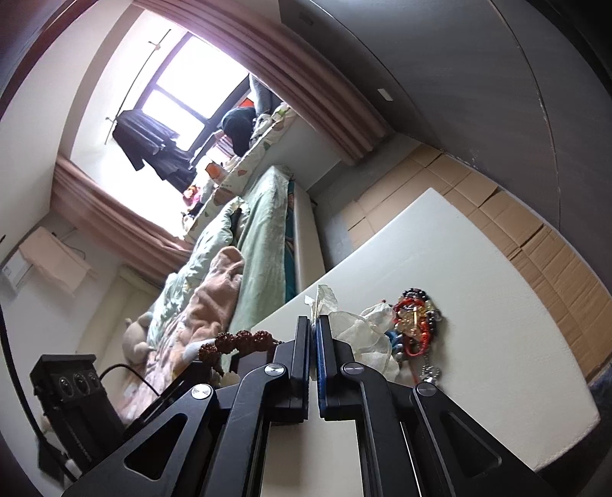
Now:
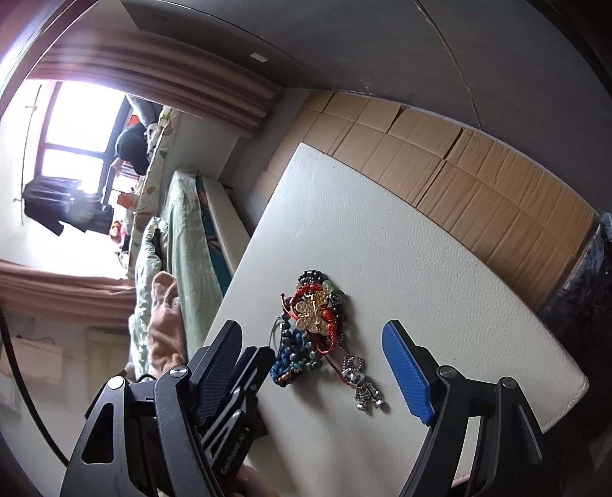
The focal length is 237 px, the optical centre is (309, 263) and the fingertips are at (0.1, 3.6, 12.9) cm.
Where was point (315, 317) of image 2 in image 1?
[414, 324]
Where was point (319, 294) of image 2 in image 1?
[420, 308]
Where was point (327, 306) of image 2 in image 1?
[426, 319]
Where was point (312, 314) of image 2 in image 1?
[411, 321]
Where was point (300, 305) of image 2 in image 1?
[402, 312]
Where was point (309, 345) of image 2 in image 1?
[398, 346]
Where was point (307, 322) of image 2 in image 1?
[406, 327]
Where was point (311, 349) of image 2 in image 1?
[399, 350]
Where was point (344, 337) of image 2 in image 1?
[430, 348]
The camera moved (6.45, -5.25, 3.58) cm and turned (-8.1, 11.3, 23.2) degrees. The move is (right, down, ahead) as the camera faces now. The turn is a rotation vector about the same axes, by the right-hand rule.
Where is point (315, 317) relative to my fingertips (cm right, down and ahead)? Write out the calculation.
Match in image 1: (414, 324)
Lens distortion: small
Without the rotation = (414, 324) rotated by (8.1, -11.3, -23.2) degrees = (369, 254)
Disparity in y = 254 - 317 = -63 px
Pixels from centre = 254 - 263 = -9 px
Depth = (focal length × move down - pixels from centre × move ahead) / disparity = (237 × (-5.25) - (-9) × 3.58) / (-63) = (-1244.25 - (-32.22)) / (-63) = -1212.03 / (-63) = 19.2 cm
Right of the camera = (x - centre x) × depth / focal length = (315 - 309) × 19.2 / 237 = 0.5 cm
Down from the camera = (y - centre y) × depth / focal length = (317 - 263) × 19.2 / 237 = 4.4 cm
From the fingertips = (right, down, depth) - fingertips = (0.5, 4.4, 19.2) - (0.1, 3.6, 12.9) = (0.4, 0.8, 6.3) cm
Between the fingers? no
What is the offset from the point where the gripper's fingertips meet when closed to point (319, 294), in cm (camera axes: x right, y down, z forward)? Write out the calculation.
Match in image 1: (420, 308)
Lens distortion: small
Without the rotation = (420, 308) rotated by (8.1, -11.3, -23.2) degrees = (369, 238)
Disparity in y = 238 - 294 = -56 px
Pixels from centre = 238 - 263 = -25 px
Depth = (focal length × move down - pixels from centre × move ahead) / disparity = (237 × (-5.25) - (-25) × 3.58) / (-56) = (-1244.25 - (-89.5)) / (-56) = -1154.75 / (-56) = 20.6 cm
Right of the camera = (x - centre x) × depth / focal length = (319 - 309) × 20.6 / 237 = 0.9 cm
Down from the camera = (y - centre y) × depth / focal length = (294 - 263) × 20.6 / 237 = 2.7 cm
From the fingertips = (right, down, depth) - fingertips = (0.9, 2.7, 20.6) - (0.1, 3.6, 12.9) = (0.8, -0.9, 7.7) cm
Between the fingers? no
